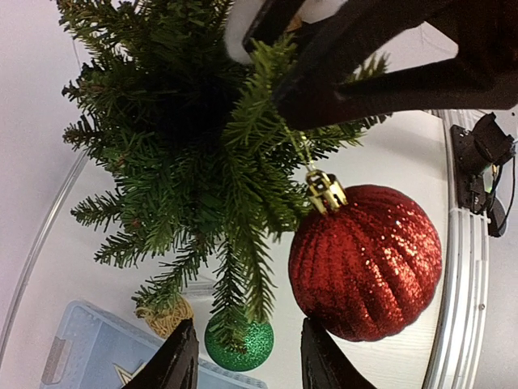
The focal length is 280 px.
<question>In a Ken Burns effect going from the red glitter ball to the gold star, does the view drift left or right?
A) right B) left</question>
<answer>B)</answer>
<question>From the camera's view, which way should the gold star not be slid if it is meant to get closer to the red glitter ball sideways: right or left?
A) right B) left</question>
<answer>B)</answer>
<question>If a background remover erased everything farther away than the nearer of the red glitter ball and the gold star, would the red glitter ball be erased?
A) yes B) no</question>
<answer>B)</answer>
